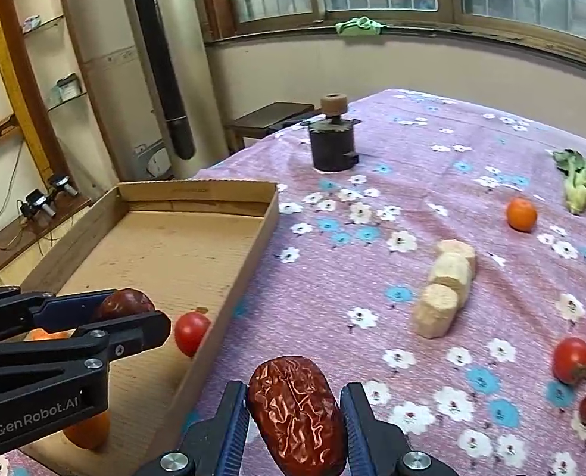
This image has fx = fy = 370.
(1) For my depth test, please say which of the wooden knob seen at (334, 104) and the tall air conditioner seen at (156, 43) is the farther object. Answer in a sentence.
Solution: Between the wooden knob seen at (334, 104) and the tall air conditioner seen at (156, 43), the more distant from the lens is the tall air conditioner.
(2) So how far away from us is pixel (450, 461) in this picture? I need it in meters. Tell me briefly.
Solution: The camera sees pixel (450, 461) at a depth of 0.159 meters.
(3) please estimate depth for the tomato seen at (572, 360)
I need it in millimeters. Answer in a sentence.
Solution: From the viewpoint of this photo, the tomato seen at (572, 360) is 169 millimeters away.
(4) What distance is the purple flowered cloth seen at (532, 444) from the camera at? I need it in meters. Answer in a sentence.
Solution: Measured from the camera, the purple flowered cloth seen at (532, 444) is 0.154 meters away.
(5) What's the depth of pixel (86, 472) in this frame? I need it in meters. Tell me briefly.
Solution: From the lens, pixel (86, 472) is about 0.169 meters away.
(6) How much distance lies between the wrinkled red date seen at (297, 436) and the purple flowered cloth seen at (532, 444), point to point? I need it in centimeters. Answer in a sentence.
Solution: In the real scene, the wrinkled red date seen at (297, 436) and the purple flowered cloth seen at (532, 444) are separated by 16.3 centimeters, point to point.
